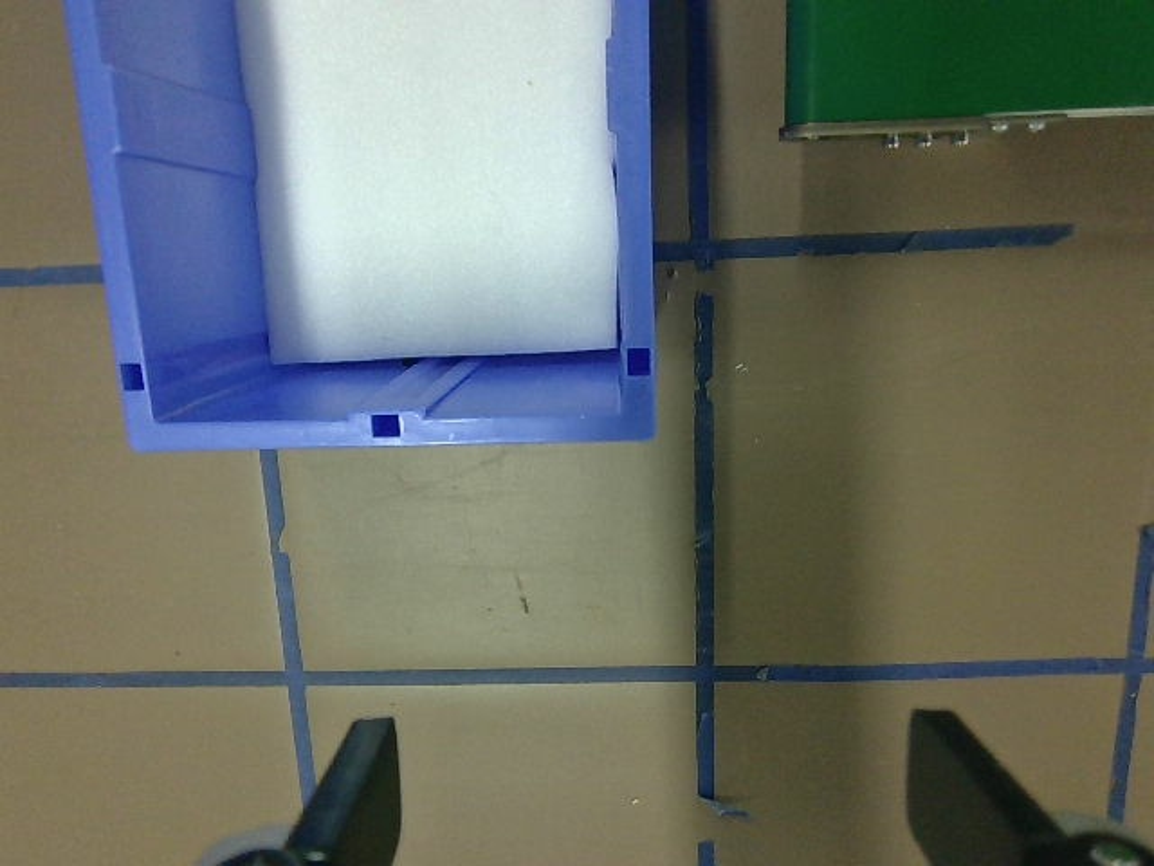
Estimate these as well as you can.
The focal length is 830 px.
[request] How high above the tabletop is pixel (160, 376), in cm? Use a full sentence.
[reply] Measured up from the tabletop, pixel (160, 376) is at 13.0 centimeters.
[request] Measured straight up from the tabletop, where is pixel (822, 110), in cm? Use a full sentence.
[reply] Relative to the tabletop, the height of pixel (822, 110) is 6.9 centimeters.
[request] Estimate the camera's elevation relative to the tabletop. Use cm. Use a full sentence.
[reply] The lens's height over the tabletop is 43.6 centimeters.
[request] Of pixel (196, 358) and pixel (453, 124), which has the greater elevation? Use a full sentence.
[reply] Of pixel (196, 358) and pixel (453, 124), pixel (196, 358) is higher.
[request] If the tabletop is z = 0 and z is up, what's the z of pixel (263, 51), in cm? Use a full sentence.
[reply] Relative to the tabletop, the height of pixel (263, 51) is 3.2 centimeters.
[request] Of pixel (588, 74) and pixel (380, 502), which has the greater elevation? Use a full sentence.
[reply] The one that's higher is pixel (588, 74).
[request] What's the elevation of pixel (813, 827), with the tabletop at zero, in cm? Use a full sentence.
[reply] Measured up from the tabletop, pixel (813, 827) is at 0.0 centimeters.
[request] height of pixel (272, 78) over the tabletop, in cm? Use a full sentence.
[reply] Relative to the tabletop, the height of pixel (272, 78) is 3.2 centimeters.
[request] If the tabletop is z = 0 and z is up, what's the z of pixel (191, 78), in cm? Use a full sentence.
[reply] Relative to the tabletop, the height of pixel (191, 78) is 7.7 centimeters.
